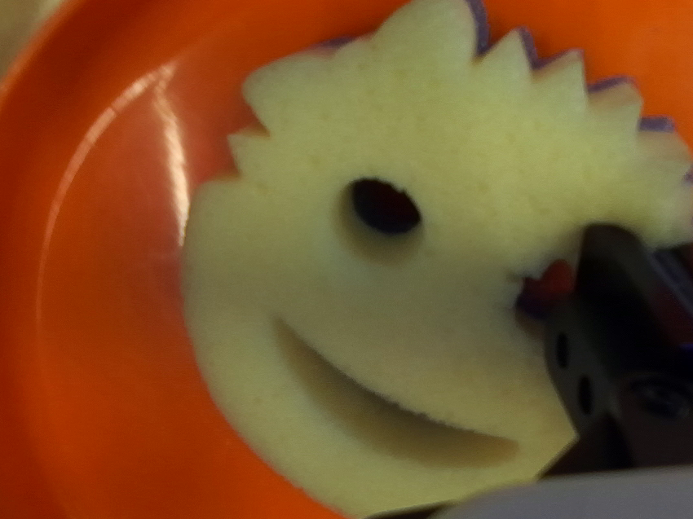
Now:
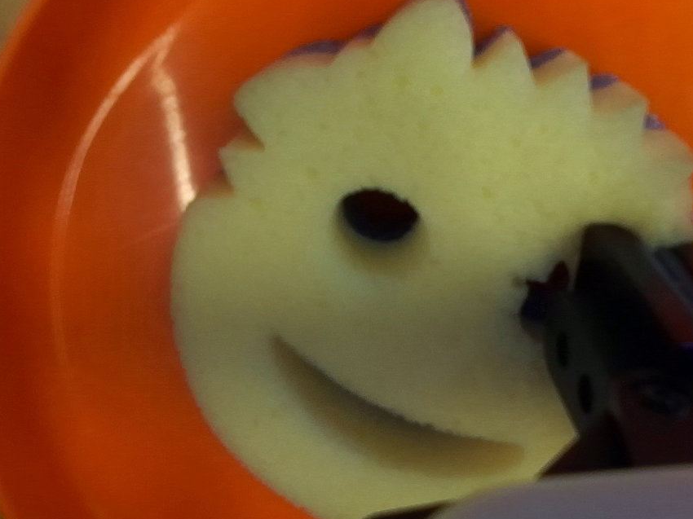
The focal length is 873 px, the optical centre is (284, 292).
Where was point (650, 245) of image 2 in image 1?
on the gripper
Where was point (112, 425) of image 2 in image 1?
[91, 440]
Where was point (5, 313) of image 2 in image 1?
out of view
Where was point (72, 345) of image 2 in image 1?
[54, 364]
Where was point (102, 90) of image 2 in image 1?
[88, 132]
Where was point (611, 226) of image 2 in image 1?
on the gripper
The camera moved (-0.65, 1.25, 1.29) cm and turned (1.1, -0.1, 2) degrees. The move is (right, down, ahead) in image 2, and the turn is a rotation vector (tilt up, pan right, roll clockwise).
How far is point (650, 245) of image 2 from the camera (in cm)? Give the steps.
In image 1: it moves with the camera, so can't triangulate
Estimated depth ≈ 14.4 cm
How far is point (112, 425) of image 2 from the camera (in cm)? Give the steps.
In image 1: (91, 440)
Lens distortion: small
With the camera's turn undone = (91, 440) rotated by (-1.1, 0.1, -2) degrees = (98, 464)
Shift in y = 464 - 425 = 39 px
Pixels from centre = 464 - 292 = 172 px
Depth = (focal length * move down - pixels from centre * move ahead) / shift = (873 * 1.25 - 172 * 1.29) / 39 = (1091.25 - 221.88) / 39 = 869.37 / 39 = 22.3 cm
